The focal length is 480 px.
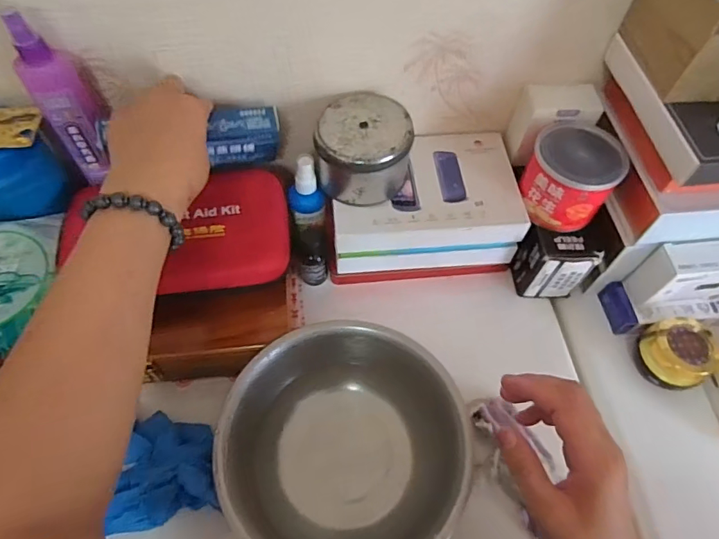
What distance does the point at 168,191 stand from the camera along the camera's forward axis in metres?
0.33

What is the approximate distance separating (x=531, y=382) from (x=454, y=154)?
10.87 inches

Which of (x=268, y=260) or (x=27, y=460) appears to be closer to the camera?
(x=27, y=460)

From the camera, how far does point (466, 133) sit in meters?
0.54

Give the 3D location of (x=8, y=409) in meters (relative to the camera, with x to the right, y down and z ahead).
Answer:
(-0.185, 0.074, 0.254)

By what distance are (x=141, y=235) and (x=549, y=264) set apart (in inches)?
14.81

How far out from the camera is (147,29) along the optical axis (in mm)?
409

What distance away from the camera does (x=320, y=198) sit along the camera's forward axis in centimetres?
49.4

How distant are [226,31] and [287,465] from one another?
390mm

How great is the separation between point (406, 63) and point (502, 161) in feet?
0.48

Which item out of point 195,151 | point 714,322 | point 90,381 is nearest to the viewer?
point 90,381

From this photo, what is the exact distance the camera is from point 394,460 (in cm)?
47.0

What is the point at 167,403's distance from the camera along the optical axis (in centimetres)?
49.3

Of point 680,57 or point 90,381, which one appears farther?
point 680,57

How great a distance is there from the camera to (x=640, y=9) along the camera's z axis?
16.55 inches

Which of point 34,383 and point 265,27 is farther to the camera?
point 265,27

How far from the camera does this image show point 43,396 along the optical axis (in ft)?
0.86

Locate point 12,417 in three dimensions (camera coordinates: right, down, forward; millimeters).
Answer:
(-182, 78, 252)

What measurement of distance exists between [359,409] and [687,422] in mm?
334

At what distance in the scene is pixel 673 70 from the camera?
1.275 feet

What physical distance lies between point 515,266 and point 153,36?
0.43 meters

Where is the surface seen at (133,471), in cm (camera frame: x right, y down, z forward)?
(-19.7, 17.7, 42.1)

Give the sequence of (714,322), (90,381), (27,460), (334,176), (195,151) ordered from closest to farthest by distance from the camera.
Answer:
(27,460), (90,381), (195,151), (334,176), (714,322)
